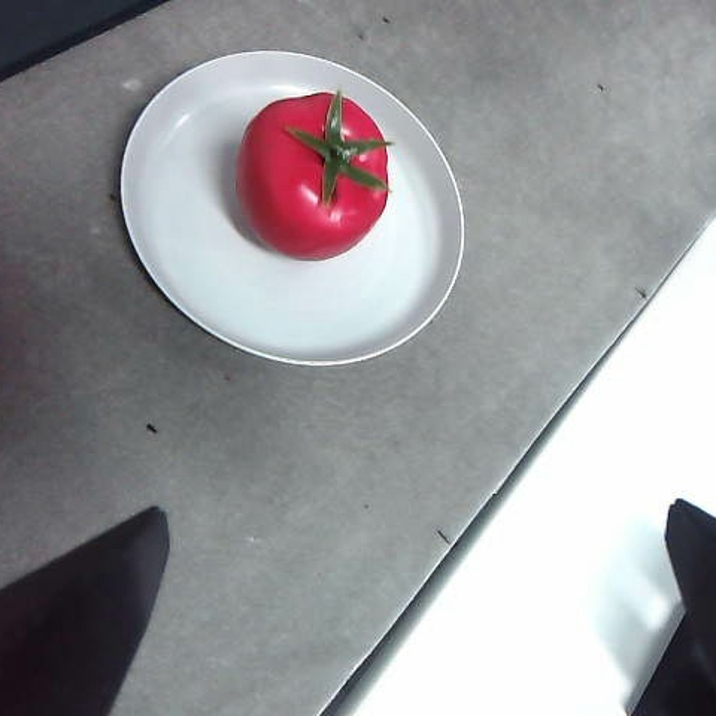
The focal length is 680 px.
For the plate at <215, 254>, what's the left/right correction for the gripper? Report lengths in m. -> 0.109 m left.
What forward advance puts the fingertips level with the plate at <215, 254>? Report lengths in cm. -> 24.9 cm.
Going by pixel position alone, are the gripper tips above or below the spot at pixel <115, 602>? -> Above.
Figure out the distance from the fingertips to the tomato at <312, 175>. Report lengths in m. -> 0.235 m.
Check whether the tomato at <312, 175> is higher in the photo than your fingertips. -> Yes.
